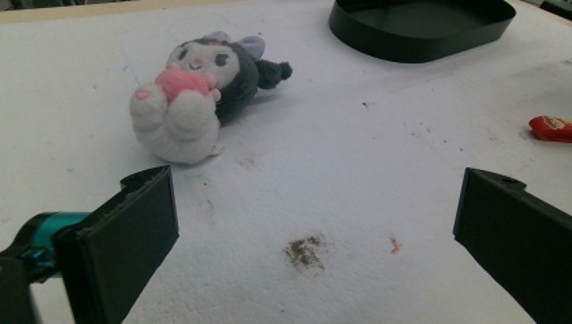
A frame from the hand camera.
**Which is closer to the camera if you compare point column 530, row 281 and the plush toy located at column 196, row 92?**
Point column 530, row 281, by the look of it.

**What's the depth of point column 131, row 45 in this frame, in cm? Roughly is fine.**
About 29 cm.

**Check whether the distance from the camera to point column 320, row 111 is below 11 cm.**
no

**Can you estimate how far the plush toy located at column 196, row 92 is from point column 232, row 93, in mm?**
About 38 mm apart.

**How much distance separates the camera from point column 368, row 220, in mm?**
Maybe 187 mm.

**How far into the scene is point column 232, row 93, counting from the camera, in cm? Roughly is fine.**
It's about 21 cm away.

